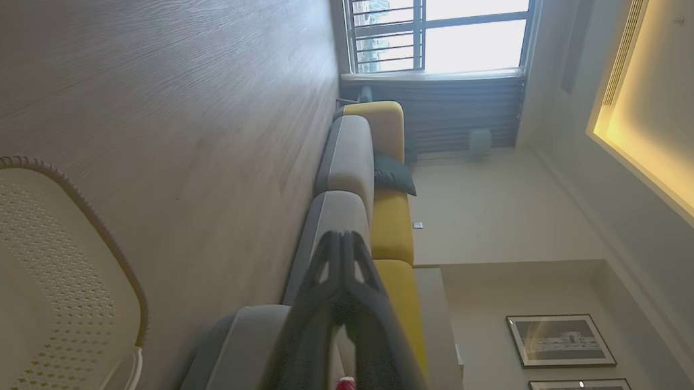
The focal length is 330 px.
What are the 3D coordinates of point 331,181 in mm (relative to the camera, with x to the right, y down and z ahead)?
(-101, -83, 2112)

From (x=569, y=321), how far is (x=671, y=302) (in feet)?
2.347

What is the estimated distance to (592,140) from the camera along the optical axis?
328.1 centimetres

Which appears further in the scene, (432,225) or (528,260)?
(432,225)

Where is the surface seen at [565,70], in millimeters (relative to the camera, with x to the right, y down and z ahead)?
(2495, -1432, 3719)

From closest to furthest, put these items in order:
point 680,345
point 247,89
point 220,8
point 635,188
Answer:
point 220,8, point 247,89, point 680,345, point 635,188

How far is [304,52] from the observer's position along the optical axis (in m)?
2.196

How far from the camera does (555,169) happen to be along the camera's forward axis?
3.772 metres

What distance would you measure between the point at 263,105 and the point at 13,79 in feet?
3.200

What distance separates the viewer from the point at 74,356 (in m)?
0.430

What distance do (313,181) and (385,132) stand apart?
1.255 meters

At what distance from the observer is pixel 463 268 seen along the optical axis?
2.735m

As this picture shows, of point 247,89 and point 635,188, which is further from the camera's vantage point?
point 635,188

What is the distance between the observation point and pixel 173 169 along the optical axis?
0.794 metres

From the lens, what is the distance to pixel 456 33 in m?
3.959

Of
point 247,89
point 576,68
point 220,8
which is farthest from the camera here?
point 576,68

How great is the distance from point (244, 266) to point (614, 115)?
382.1 centimetres

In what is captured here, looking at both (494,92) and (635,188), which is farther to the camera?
(494,92)

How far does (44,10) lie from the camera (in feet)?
1.635

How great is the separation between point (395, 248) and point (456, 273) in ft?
2.490

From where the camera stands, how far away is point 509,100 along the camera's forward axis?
12.902 ft

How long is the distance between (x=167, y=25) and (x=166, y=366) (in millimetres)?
802

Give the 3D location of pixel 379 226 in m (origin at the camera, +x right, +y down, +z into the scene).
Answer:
(0.245, 0.246, 2.523)
